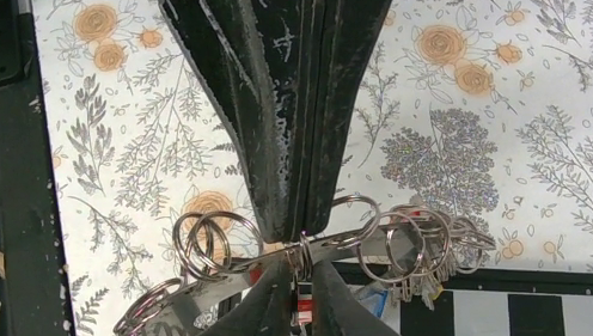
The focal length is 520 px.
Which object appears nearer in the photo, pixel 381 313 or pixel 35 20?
pixel 381 313

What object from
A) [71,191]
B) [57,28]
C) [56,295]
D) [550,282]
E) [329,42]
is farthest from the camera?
[57,28]

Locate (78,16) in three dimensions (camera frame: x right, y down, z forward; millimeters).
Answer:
(-196, -136, 477)

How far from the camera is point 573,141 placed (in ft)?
1.304

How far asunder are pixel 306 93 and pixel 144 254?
1.011 feet

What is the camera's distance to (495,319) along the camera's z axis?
0.331 m

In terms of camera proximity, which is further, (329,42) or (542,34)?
(542,34)

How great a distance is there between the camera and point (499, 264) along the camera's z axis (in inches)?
14.36

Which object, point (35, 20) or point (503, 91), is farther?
point (35, 20)

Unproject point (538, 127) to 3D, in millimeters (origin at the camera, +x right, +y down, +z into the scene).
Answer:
(189, -31, 404)

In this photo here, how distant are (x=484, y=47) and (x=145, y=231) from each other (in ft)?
1.025

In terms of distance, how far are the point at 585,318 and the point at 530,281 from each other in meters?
0.041

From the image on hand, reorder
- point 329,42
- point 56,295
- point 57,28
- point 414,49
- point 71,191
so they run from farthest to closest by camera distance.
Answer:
1. point 57,28
2. point 414,49
3. point 71,191
4. point 56,295
5. point 329,42

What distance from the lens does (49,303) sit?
0.377 meters

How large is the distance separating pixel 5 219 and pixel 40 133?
2.99 inches

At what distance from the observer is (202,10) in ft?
0.467

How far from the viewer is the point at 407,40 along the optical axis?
443mm

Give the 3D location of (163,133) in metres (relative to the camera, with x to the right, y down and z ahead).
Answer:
(-0.108, -0.027, 0.425)

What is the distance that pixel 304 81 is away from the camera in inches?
4.41

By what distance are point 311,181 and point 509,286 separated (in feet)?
0.880

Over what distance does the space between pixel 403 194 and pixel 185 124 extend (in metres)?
0.183

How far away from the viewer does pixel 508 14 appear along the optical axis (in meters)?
0.446

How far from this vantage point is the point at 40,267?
38.8 centimetres
